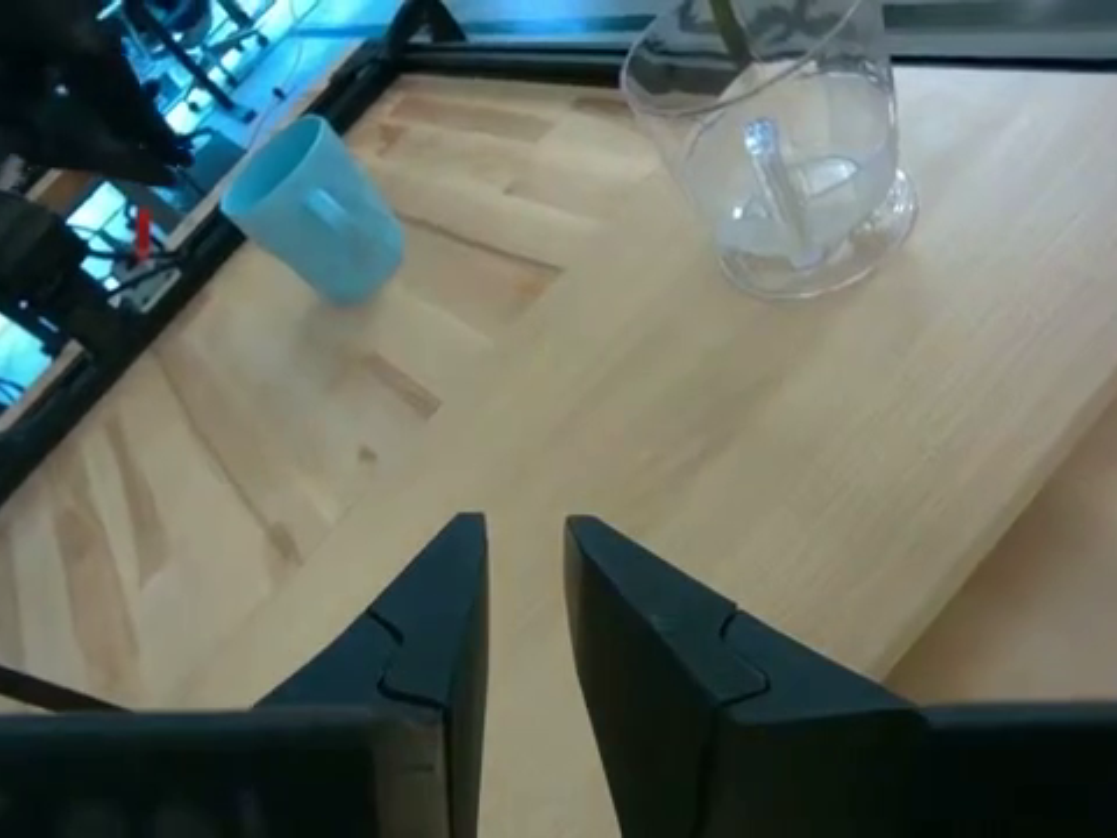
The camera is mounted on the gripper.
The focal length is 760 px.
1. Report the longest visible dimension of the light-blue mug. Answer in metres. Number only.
0.120
